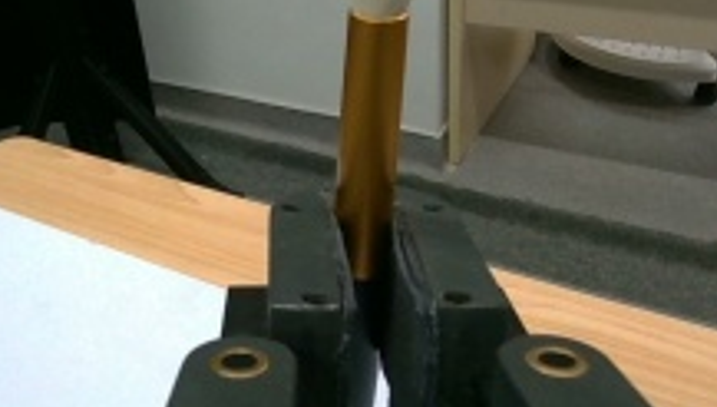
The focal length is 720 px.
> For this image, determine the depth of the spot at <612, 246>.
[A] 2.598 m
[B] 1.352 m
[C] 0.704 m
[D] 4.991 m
[B] 1.352 m
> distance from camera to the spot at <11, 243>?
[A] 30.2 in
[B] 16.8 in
[B] 16.8 in
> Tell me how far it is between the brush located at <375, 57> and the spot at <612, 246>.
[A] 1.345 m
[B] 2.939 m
[A] 1.345 m
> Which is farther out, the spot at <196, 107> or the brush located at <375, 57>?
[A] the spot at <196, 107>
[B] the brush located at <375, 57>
[A] the spot at <196, 107>
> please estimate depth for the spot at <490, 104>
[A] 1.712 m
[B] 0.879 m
[A] 1.712 m
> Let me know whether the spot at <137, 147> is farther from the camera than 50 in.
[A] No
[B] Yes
[B] Yes
